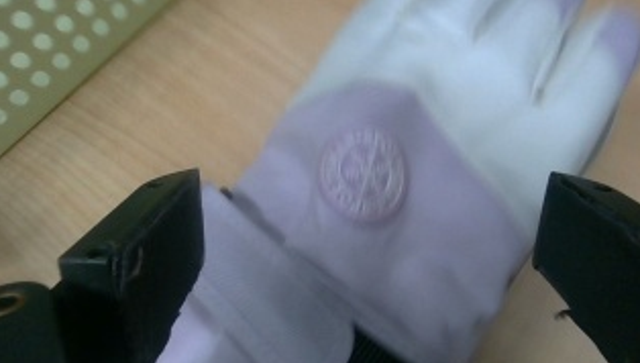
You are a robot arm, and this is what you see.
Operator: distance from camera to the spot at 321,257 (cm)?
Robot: 13.0 cm
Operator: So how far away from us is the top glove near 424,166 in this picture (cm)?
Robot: 13.9 cm
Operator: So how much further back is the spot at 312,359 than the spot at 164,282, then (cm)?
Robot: 4.0 cm
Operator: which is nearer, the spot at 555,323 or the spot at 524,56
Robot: the spot at 524,56
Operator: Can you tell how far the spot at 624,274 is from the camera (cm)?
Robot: 7.0 cm
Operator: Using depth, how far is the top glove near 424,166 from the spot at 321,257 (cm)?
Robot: 4.4 cm
